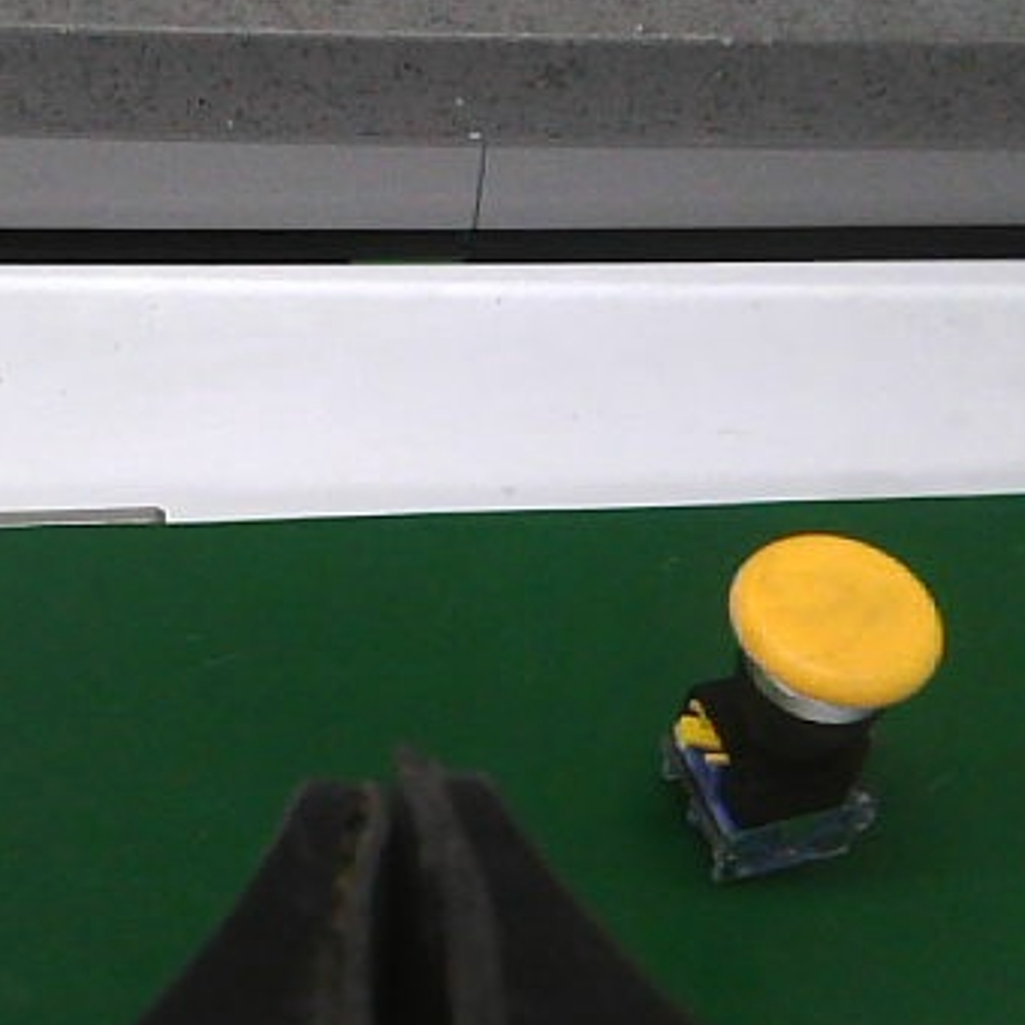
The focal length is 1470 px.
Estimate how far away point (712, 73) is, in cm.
49.5
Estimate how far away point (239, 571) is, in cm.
36.8
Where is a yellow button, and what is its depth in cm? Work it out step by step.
Position in the image: (833, 616)
Endpoints: (740, 573), (932, 668)
Size in pixels = √((932 − 740)² + (668 − 573)²) = 214 px
Physical size ≈ 3.8 cm
Depth = focal length × physical size / size in pixels = 1470 × 3.8 / 214 = 26.1 cm
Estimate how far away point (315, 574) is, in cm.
36.9
